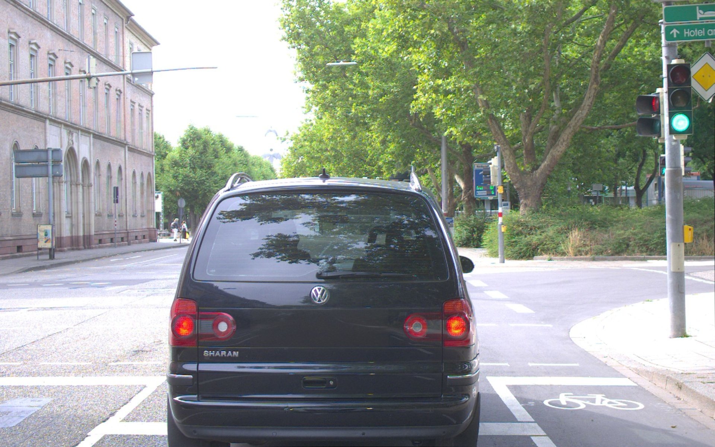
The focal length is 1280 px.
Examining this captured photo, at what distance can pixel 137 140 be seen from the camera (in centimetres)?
7372

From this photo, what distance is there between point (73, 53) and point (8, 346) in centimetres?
4557

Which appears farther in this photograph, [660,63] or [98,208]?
[98,208]

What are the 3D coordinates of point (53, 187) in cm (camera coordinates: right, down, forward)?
(-1280, -133, 5413)

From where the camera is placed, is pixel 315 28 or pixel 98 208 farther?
pixel 98 208

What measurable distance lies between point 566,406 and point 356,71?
49.9 m

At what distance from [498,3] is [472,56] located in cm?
381

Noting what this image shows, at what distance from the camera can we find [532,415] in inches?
383

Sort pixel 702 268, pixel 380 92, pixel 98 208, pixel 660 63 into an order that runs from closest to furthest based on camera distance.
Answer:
1. pixel 702 268
2. pixel 660 63
3. pixel 380 92
4. pixel 98 208

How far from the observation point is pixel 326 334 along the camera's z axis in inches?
257

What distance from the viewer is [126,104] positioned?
233 feet

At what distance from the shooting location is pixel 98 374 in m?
12.1

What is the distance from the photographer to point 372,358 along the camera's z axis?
645cm

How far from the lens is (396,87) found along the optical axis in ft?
177

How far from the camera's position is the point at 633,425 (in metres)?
9.26

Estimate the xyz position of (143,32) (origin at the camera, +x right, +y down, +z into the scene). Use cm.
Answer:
(-1317, -1149, 7939)

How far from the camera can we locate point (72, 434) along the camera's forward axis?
887cm

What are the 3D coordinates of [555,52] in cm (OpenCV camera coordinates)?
(648, -537, 4133)

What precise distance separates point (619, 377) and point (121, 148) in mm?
59863

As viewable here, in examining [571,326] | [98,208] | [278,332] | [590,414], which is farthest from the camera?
[98,208]

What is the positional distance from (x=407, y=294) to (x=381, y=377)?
0.44 metres

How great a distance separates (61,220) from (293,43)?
13.3m

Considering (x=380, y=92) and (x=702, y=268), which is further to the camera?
(x=380, y=92)
